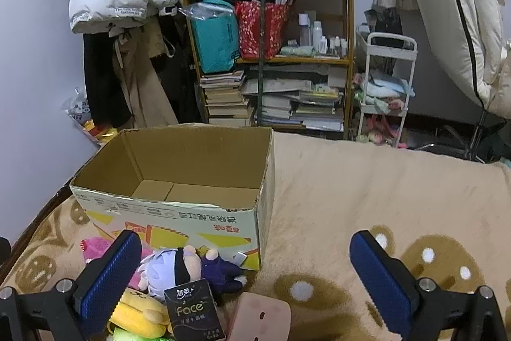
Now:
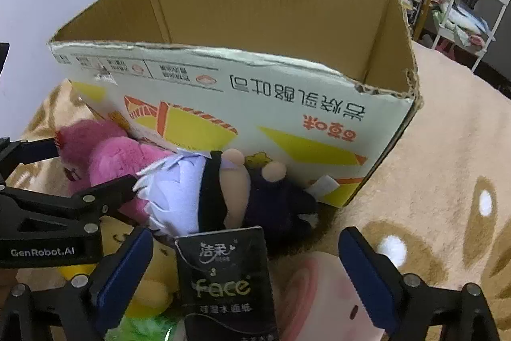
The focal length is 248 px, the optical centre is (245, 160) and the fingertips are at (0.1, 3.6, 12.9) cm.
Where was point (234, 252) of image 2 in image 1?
[193, 291]
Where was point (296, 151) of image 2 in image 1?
[218, 242]
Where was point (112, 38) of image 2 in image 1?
[106, 178]
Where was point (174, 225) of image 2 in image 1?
[163, 286]
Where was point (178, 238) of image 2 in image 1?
[165, 290]
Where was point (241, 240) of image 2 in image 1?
[196, 285]
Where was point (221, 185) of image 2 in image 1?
[185, 264]
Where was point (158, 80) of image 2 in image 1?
[146, 214]
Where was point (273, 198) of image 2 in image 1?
[213, 268]
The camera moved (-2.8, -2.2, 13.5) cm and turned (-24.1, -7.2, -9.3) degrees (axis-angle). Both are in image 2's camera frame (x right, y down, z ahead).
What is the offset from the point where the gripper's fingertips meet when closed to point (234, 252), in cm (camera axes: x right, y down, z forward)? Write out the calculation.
Match in image 1: (193, 291)
Lens distortion: too large to triangulate
Depth ≈ 11.0 cm
Right of the camera ≈ -0.5 cm
Down from the camera ≈ 4.3 cm
From the fingertips = (right, down, depth) - fingertips = (-0.5, 4.3, 11.0) - (0.1, 3.6, 12.9) = (-0.6, 0.7, -1.9) cm
Is that point where the fingertips would close? yes
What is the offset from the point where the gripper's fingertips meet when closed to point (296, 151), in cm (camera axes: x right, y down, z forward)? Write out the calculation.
Match in image 1: (218, 242)
Lens distortion: too large to triangulate
Depth ≈ 13.0 cm
Right of the camera = (x - centre x) × depth / focal length = (296 - 245) × 13.0 / 248 = 2.7 cm
Down from the camera = (y - centre y) × depth / focal length = (151 - 160) × 13.0 / 248 = -0.5 cm
From the fingertips = (right, down, depth) - fingertips = (2.7, -0.5, 13.0) - (0.1, 3.6, 12.9) = (2.6, -4.1, 0.1) cm
Is that point where the fingertips would close? no
